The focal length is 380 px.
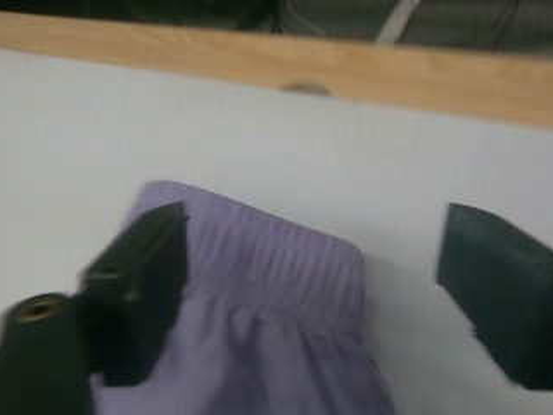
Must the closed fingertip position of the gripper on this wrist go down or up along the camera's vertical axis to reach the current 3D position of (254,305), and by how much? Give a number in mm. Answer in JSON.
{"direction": "down", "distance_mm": 37}

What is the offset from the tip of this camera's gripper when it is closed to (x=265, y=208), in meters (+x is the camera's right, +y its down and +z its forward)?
(-0.015, -0.008, 0.099)

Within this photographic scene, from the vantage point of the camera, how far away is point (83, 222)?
0.227 m

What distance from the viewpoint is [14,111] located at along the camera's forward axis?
313mm

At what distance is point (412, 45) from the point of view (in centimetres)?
129.9

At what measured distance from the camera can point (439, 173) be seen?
0.206 meters

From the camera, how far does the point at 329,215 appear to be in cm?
20.2

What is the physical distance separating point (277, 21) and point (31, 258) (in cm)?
155.5

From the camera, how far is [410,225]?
0.623ft

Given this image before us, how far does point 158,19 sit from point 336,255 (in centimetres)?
149.2

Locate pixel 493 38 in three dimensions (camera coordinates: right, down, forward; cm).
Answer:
(72.4, -56.3, 124.6)

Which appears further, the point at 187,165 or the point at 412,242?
the point at 187,165

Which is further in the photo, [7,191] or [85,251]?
[7,191]

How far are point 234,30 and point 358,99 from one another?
1.421 m

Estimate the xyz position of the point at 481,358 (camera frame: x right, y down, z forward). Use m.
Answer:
(0.082, 0.061, 0.149)

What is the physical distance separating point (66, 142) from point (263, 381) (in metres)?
0.227

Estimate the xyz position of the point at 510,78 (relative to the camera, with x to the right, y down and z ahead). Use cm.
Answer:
(16.8, -9.2, 26.8)

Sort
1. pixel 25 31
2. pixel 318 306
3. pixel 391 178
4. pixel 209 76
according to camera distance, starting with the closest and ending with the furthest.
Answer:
1. pixel 318 306
2. pixel 391 178
3. pixel 209 76
4. pixel 25 31

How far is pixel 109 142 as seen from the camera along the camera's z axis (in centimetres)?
26.7

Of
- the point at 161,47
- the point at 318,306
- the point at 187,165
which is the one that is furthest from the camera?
the point at 161,47

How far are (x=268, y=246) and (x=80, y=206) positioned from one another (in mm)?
133

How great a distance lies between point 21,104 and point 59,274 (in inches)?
7.63

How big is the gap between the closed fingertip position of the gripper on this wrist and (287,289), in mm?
68

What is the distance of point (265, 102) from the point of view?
0.871 feet

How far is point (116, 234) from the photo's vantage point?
0.714 feet

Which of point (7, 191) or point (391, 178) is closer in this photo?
point (391, 178)

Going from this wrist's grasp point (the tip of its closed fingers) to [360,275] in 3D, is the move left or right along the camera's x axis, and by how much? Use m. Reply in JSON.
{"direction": "right", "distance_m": 0.030}
